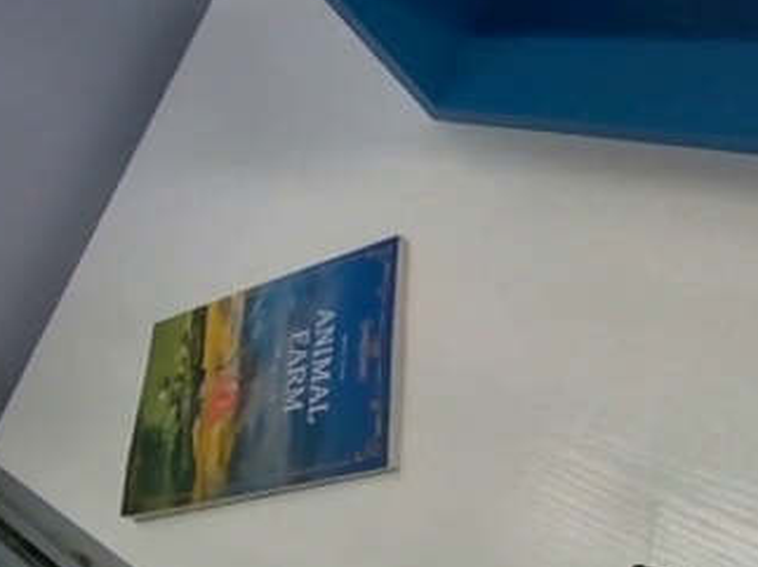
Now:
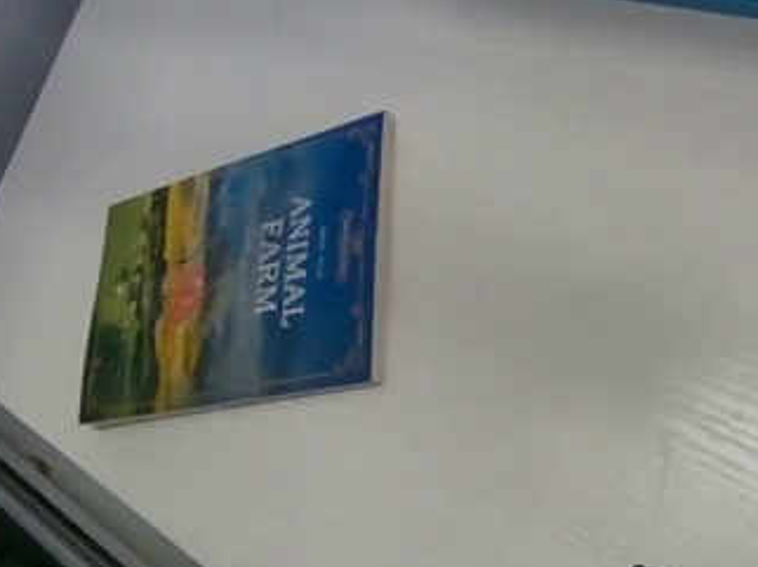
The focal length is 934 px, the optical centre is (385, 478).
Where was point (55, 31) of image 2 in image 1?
[109, 178]
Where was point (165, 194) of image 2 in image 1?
[205, 311]
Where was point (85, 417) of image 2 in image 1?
[127, 510]
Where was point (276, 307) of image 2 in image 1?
[303, 405]
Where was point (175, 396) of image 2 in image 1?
[210, 487]
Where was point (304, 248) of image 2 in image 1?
[328, 353]
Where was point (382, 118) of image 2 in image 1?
[397, 241]
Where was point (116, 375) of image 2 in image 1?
[156, 471]
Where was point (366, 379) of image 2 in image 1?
[383, 466]
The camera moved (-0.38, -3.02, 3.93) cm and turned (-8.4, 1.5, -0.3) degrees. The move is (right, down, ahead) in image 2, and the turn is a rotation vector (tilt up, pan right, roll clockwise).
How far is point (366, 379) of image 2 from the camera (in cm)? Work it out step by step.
Same point in image 1: (383, 466)
Lens distortion: small
Without the rotation = (383, 466) rotated by (8.4, -1.5, 0.3) degrees = (359, 328)
Shift in y = 328 − 379 = -51 px
Pixels from centre = 328 − 478 = -150 px
Depth = (focal length × move down − pixels from centre × move ahead) / shift = (934 × (-3.02) − (-150) × 3.93) / (-51) = (-2820.68 − (-589.5)) / (-51) = -2231.18 / (-51) = 43.7 cm
